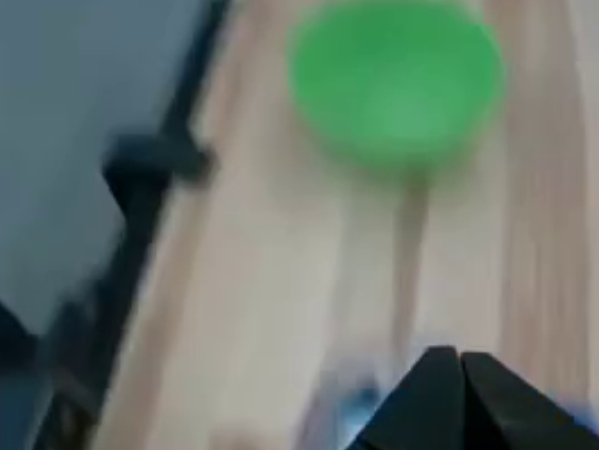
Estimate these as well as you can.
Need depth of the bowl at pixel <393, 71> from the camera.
0.45 m.

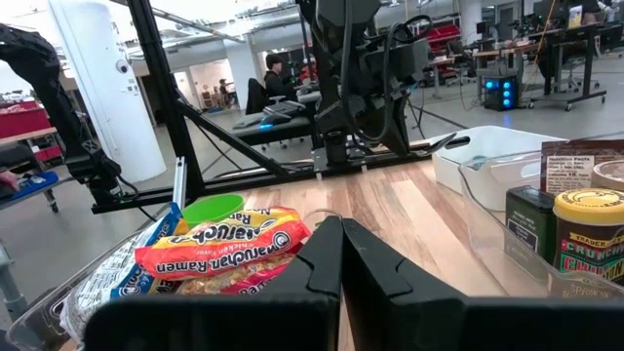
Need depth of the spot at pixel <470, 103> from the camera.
5.08 m.

